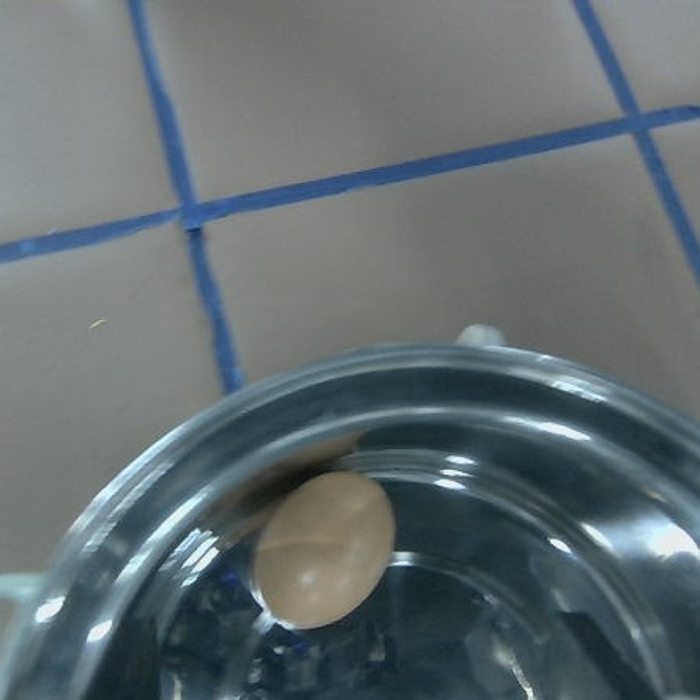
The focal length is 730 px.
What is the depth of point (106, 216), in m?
0.35
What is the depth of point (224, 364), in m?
0.34
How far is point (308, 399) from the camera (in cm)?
21.2
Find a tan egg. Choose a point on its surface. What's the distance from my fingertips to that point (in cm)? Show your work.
Where the fingertips would meet: at (349, 642), depth ≈ 16.0 cm
Tan egg: at (322, 558), depth ≈ 25.3 cm
Ahead = object depth - fingertip depth = 25.3 - 16.0 = 9.3 cm
Right of the fingertips ≈ -0.3 cm
Down from the fingertips ≈ 0.5 cm
Straight-line distance = √(ahead² + right² + down²) = √(9.3² + (-0.3)² + 0.5²) = 9.3 cm
